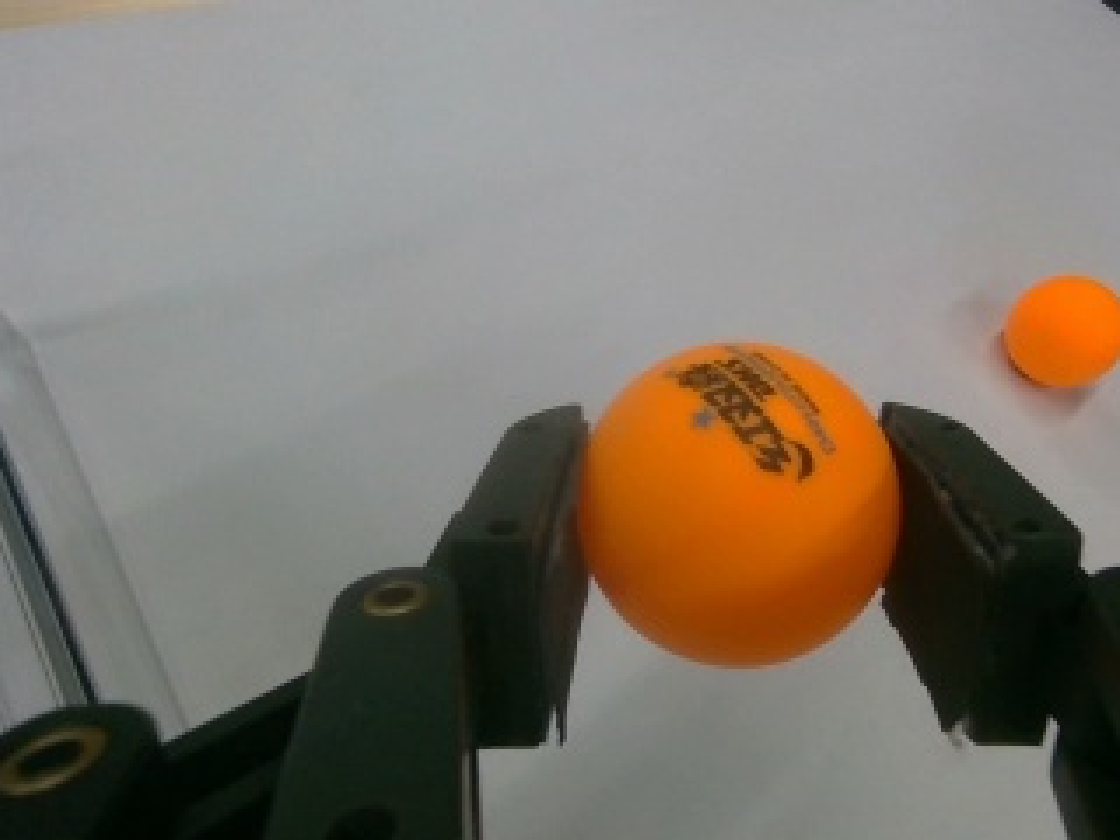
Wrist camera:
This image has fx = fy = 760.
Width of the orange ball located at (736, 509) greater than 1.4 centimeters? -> Yes.
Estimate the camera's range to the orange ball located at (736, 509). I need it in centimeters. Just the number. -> 6.9
